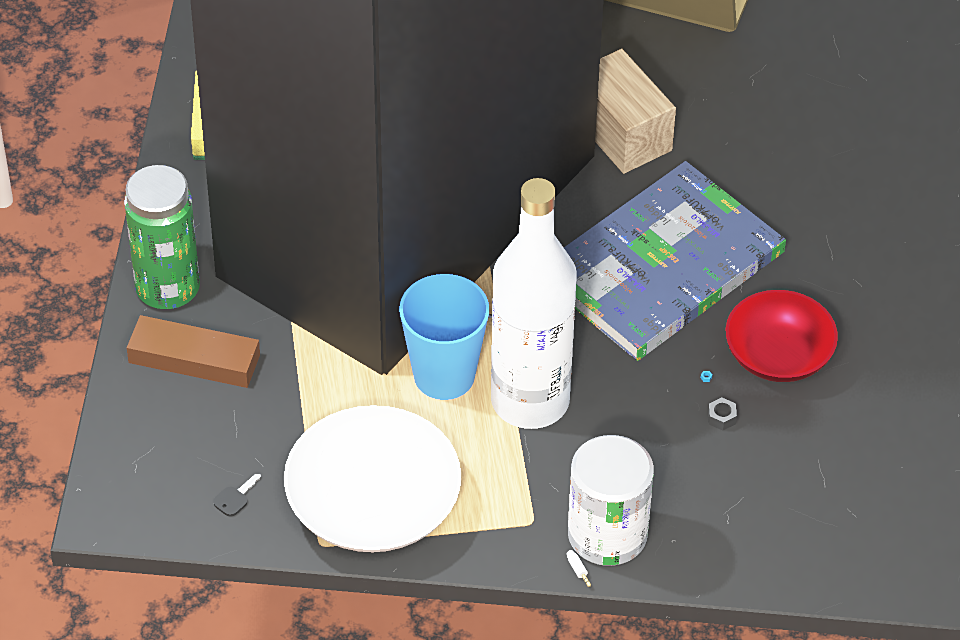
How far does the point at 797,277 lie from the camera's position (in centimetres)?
301.4

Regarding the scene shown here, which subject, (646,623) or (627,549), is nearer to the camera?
(627,549)

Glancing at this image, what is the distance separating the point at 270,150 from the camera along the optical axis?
2.786 metres

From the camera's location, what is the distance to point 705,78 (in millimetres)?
3181

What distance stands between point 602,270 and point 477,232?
0.135m

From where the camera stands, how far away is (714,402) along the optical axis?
290.0 centimetres

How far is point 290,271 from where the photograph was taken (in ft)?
9.542

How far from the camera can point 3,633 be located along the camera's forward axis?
12.522ft

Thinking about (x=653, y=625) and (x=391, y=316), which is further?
(x=653, y=625)

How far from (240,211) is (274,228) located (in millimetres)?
42

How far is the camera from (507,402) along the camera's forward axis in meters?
2.874

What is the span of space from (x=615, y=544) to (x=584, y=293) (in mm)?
311

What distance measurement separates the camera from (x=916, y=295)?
9.848ft

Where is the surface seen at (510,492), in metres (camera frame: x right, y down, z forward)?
(0.029, 0.161, 2.847)

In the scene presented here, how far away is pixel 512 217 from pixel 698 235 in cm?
18.6

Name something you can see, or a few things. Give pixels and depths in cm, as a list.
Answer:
- cup (444, 333): 292.8 cm

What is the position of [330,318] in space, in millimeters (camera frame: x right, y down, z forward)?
(-144, -1, 2920)

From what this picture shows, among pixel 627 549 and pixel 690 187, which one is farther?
pixel 690 187
